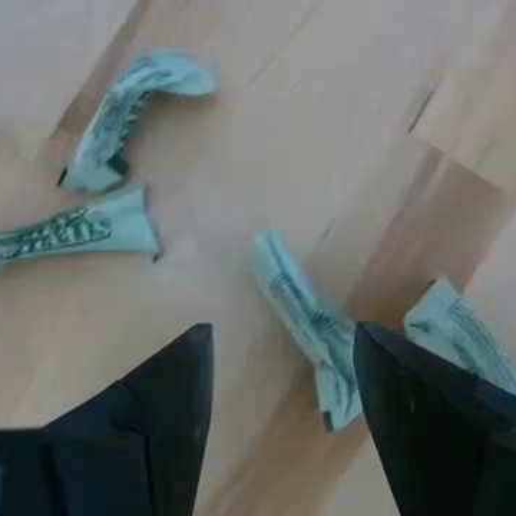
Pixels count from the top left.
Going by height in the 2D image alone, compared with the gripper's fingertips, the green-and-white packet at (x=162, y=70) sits higher.
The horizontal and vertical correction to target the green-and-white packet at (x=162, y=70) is 35 millimeters left and 62 millimeters up.
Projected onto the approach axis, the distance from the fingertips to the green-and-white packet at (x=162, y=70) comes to 50 millimeters.
